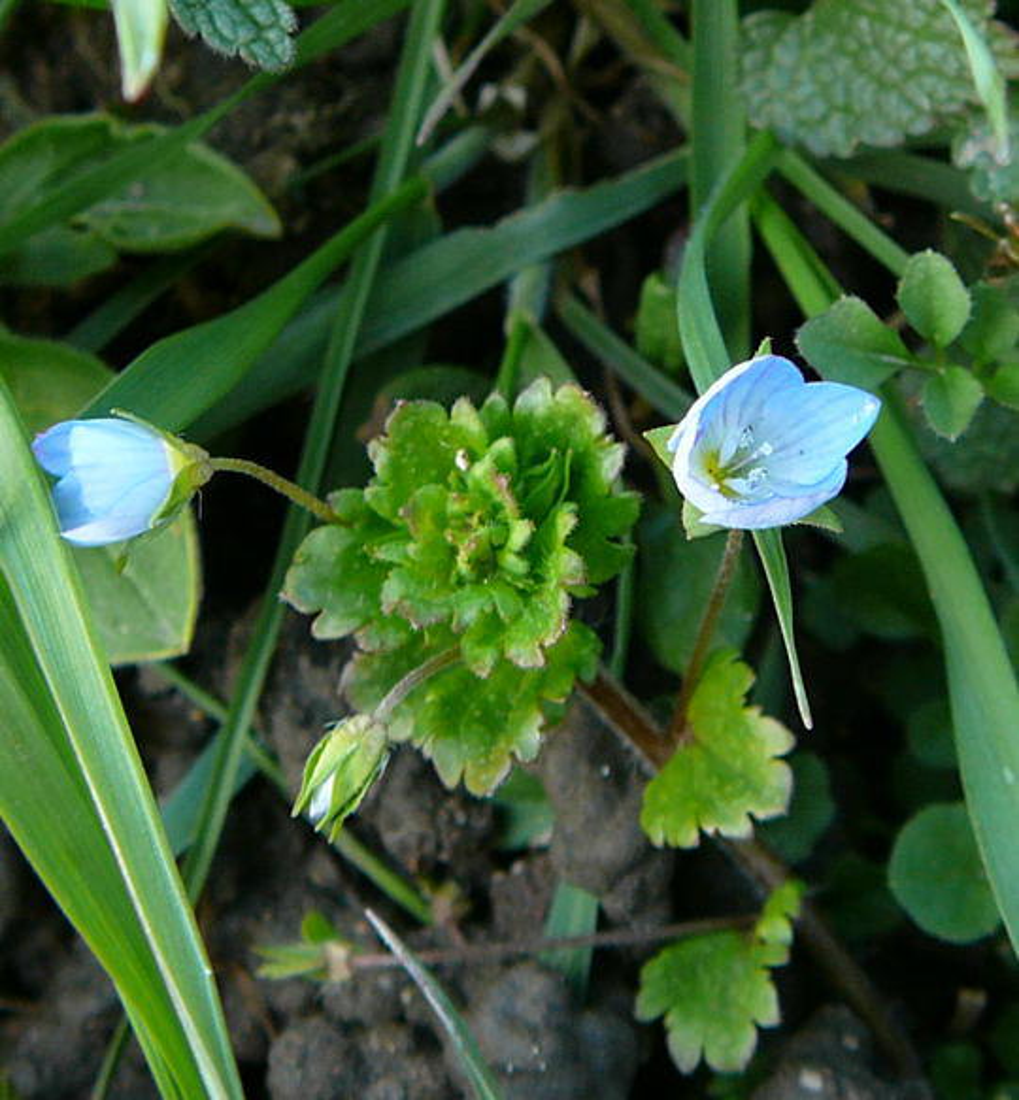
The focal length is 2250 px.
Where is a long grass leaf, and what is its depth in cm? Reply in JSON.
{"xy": [448, 280], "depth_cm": 14.3}
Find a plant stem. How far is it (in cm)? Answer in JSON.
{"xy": [767, 880], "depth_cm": 13.2}
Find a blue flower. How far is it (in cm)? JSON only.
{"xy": [767, 444], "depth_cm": 11.5}
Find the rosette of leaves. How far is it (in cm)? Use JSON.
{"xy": [470, 568], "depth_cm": 11.8}
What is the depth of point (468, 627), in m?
0.12
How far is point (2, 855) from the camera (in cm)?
13.8
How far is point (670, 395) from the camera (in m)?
0.14
